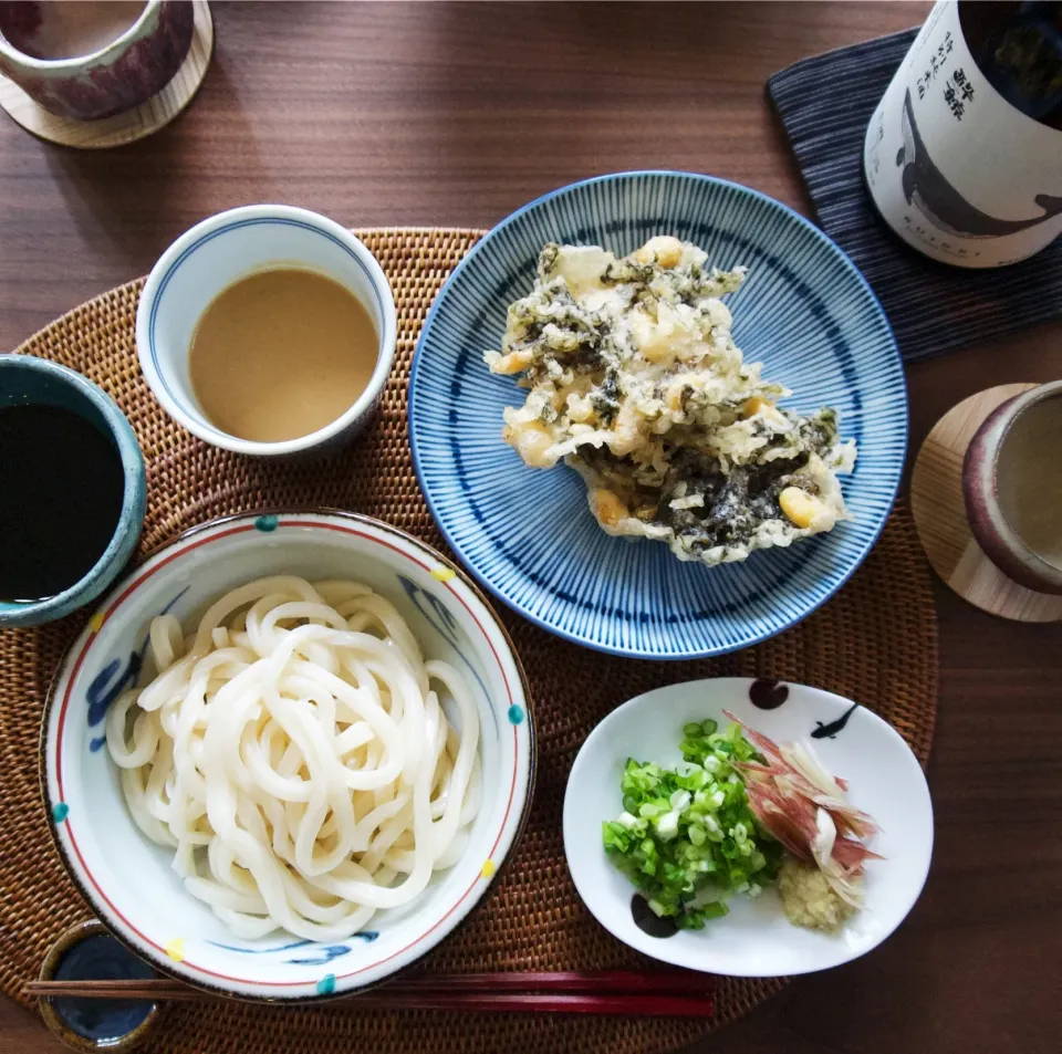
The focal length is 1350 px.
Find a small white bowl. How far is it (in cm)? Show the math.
Location: (145, 865)
Endpoints: (118, 935), (444, 560)
Apparent size = √((444 - 118)² + (935 - 560)²) = 497 px
True size ≈ 15.3 cm
Distance from the camera = focal length · true size / apparent size = 1350 · 15.3 / 497 = 41.6 cm
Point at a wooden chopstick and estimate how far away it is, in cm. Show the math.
Location: (460, 992)
Endpoints: (29, 992), (709, 992)
Apparent size = 709 - 29 = 680 px
True size ≈ 22.6 cm
Distance from the camera = focal length · true size / apparent size = 1350 · 22.6 / 680 = 44.9 cm
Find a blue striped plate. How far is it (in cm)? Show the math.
Location: (551, 504)
Endpoints: (467, 562), (856, 270)
Apparent size = √((856 - 467)² + (562 - 270)²) = 486 px
True size ≈ 16.6 cm
Distance from the camera = focal length · true size / apparent size = 1350 · 16.6 / 486 = 46.1 cm
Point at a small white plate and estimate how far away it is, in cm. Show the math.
Location: (760, 917)
Endpoints: (564, 804), (929, 844)
Apparent size = √((929 - 564)² + (844 - 804)²) = 367 px
True size ≈ 12.2 cm
Distance from the camera = focal length · true size / apparent size = 1350 · 12.2 / 367 = 44.9 cm
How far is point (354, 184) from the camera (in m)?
0.496
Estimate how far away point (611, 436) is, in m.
0.428
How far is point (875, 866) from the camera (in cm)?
44.8
